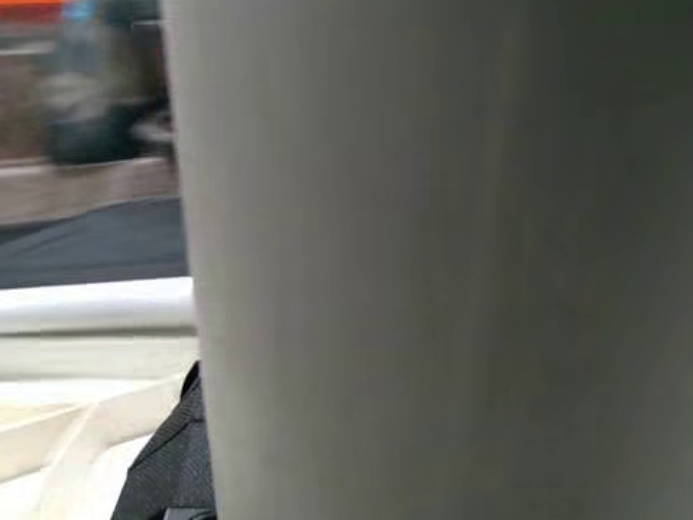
<question>Given the spot at (572, 167) and the spot at (104, 430), return the one farther from the camera.</question>
<answer>spot at (104, 430)</answer>
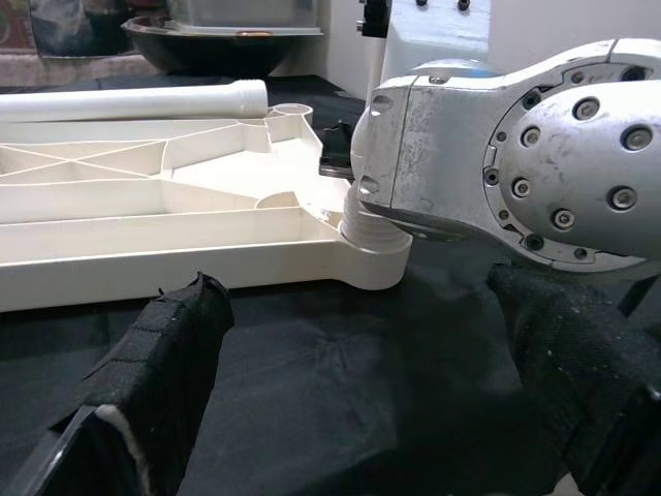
<question>Given the spot at (24, 407) and the spot at (642, 216), return the one farther from the camera.</question>
<answer>spot at (24, 407)</answer>
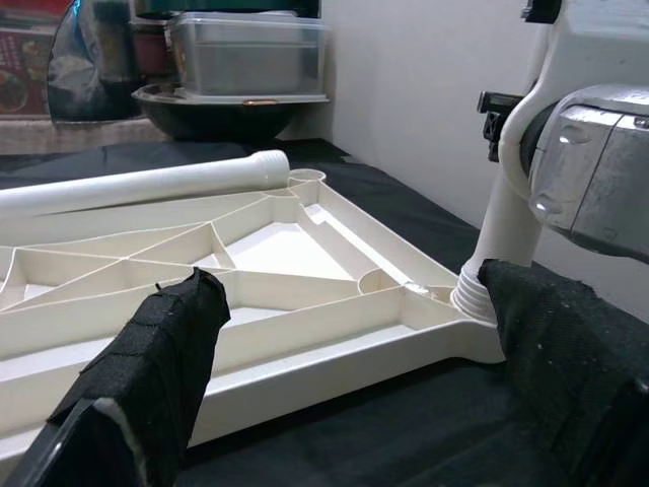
<question>Given the spot at (551, 106) and the spot at (307, 330), return the one farther from the camera.</question>
<answer>spot at (307, 330)</answer>
